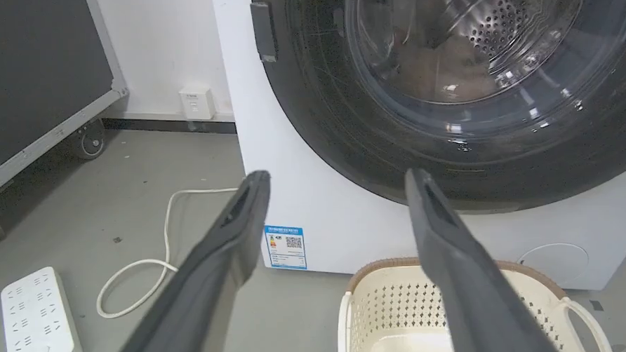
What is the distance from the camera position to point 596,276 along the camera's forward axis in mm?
546

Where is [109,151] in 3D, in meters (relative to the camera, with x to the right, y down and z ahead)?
(-0.666, -0.080, 1.178)

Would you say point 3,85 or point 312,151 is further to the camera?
point 3,85

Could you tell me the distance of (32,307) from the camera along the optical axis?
0.66m

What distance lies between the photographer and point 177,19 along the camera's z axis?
1004mm

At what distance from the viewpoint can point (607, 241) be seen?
496 mm

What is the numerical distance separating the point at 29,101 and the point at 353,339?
35.84 inches

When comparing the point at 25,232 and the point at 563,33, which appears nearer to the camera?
the point at 563,33

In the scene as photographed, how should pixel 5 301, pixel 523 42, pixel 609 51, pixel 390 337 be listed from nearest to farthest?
pixel 609 51
pixel 523 42
pixel 390 337
pixel 5 301

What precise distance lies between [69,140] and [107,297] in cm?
61.2

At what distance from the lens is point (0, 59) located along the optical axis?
0.76 meters

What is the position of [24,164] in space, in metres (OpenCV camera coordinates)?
(-0.678, -0.028, 0.845)

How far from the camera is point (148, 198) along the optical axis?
95.4 cm

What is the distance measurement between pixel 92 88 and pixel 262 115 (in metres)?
0.83

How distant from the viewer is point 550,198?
41.0cm

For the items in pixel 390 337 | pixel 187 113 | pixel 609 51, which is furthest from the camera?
pixel 187 113

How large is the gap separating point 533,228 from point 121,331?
0.72 m

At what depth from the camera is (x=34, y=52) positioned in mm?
838

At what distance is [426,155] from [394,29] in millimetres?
164

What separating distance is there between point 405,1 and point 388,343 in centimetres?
51.2

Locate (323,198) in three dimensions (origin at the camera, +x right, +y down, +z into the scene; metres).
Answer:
(0.019, 0.035, 0.544)

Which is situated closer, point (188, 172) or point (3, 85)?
point (3, 85)

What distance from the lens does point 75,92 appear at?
3.208 ft
